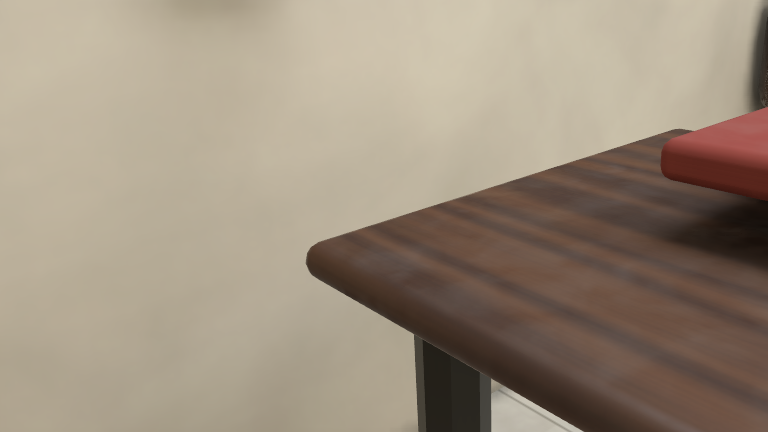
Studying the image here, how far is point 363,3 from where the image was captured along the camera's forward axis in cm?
100.4

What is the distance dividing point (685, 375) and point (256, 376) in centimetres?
80.3

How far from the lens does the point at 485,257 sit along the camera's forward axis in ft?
1.567

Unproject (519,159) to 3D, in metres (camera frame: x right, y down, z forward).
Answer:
(0.248, -0.104, 1.288)

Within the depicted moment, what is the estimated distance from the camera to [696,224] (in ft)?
1.681

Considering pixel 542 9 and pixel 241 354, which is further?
pixel 542 9

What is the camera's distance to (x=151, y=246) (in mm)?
898

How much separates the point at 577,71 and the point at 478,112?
263 millimetres

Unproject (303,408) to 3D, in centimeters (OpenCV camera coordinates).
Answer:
(-12.8, 30.6, 111.7)

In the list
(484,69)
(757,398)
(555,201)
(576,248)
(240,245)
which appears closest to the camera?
(757,398)

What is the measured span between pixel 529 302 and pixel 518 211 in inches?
6.22

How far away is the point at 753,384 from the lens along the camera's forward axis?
0.324 meters

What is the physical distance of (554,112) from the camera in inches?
51.84

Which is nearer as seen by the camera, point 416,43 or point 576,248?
point 576,248

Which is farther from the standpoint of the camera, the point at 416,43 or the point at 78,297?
the point at 416,43

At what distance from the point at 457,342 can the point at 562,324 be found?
0.192ft

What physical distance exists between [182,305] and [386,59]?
46.1 centimetres

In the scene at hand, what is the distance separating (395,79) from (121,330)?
0.529 metres

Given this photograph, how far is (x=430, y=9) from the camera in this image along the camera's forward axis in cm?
108.0

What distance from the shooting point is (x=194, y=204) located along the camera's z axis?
0.920 meters

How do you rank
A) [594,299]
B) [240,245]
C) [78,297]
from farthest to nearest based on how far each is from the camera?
[240,245] > [78,297] > [594,299]

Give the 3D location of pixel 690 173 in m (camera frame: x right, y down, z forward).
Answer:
(0.202, -0.028, 0.463)

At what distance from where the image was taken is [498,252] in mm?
484
